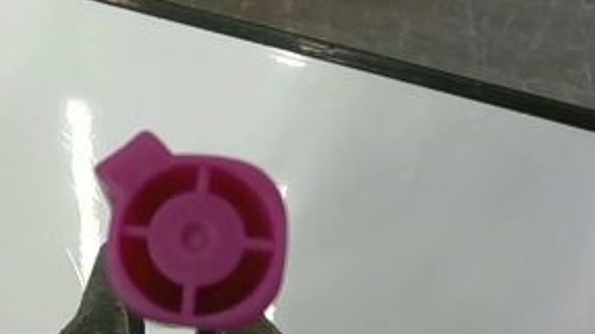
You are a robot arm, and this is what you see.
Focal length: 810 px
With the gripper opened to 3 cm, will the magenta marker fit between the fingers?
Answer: Yes.
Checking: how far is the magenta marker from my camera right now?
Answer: It's 8.1 cm away.
